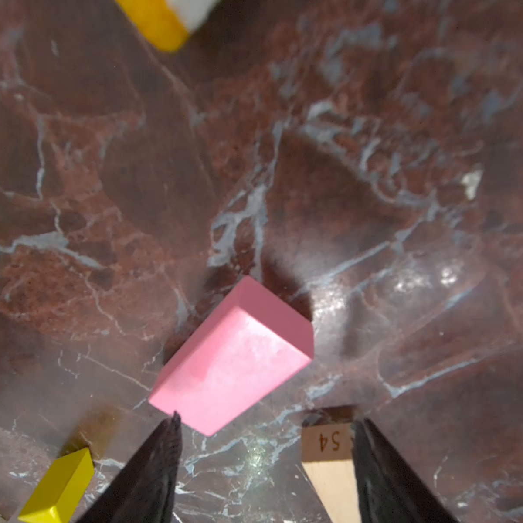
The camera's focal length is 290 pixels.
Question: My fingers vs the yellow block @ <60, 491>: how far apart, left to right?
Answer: left 10.7 centimeters

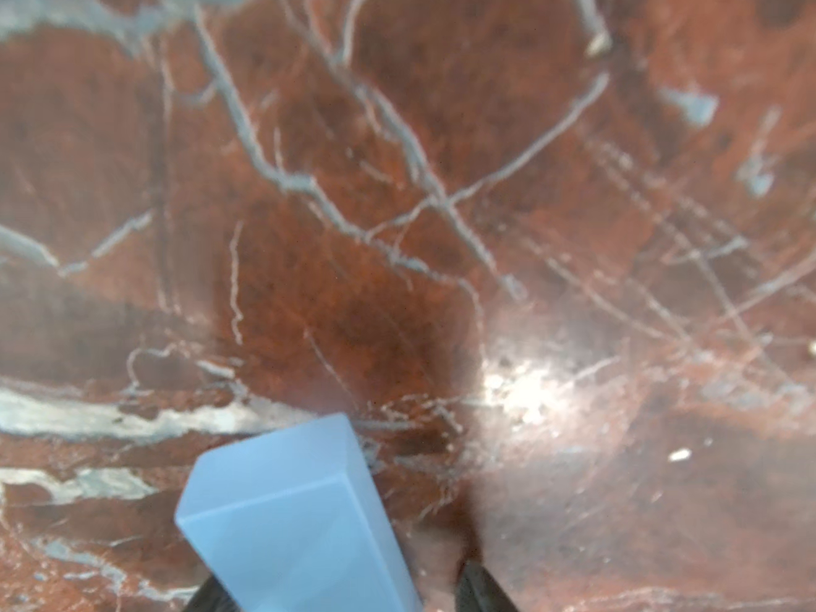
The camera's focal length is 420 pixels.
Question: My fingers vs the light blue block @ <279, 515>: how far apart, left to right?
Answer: left 1.1 centimeters

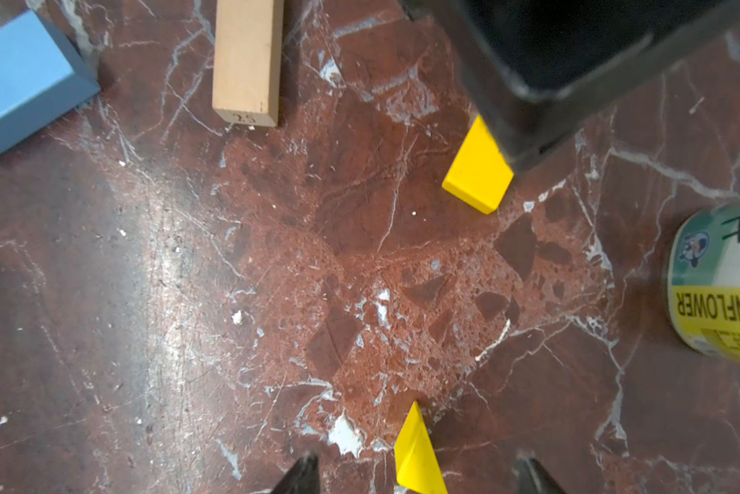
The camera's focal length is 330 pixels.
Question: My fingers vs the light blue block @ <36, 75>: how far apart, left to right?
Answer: left 16.3 centimeters

